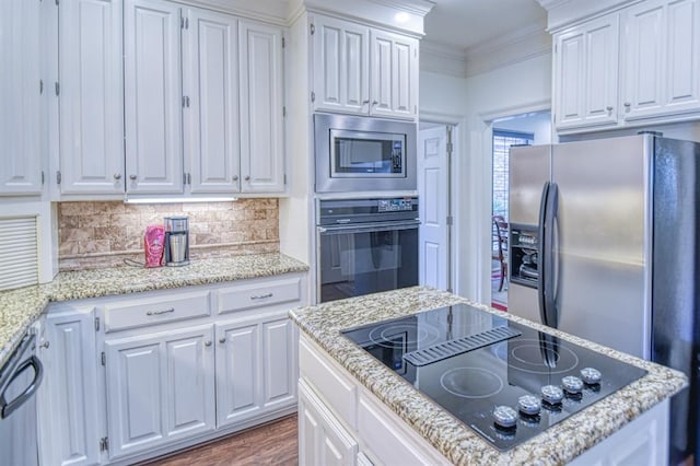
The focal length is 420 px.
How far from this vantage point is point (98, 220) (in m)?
2.61

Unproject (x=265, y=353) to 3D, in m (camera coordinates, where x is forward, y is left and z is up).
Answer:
(2.54, 0.51, -0.73)

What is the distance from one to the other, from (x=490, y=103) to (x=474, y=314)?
2.79 meters

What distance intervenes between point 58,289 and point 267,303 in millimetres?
1061

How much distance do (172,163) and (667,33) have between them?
2.93 m

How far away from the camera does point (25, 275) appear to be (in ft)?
7.07

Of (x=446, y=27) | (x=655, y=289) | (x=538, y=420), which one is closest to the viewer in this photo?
(x=538, y=420)

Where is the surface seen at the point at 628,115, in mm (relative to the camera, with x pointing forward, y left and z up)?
(2549, -1690, 714)

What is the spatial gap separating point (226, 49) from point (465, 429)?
2.54 m

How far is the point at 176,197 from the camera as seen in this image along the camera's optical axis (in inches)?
99.9

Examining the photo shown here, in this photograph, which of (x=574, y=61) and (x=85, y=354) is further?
(x=574, y=61)

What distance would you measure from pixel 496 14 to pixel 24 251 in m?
3.48

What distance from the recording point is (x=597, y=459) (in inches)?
35.7

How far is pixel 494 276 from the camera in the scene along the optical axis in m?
6.84

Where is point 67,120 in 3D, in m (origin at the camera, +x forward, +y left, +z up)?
(2.23, 1.50, 0.60)

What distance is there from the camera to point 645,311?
6.35 feet

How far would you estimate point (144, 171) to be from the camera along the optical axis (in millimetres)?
2434

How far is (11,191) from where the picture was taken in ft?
6.62

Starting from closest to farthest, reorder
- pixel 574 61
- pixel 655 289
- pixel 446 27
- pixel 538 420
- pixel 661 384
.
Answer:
pixel 538 420 < pixel 661 384 < pixel 655 289 < pixel 574 61 < pixel 446 27

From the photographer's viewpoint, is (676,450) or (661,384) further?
(676,450)

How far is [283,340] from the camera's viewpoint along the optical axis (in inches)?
102

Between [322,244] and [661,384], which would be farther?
[322,244]

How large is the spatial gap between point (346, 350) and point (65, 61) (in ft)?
7.08
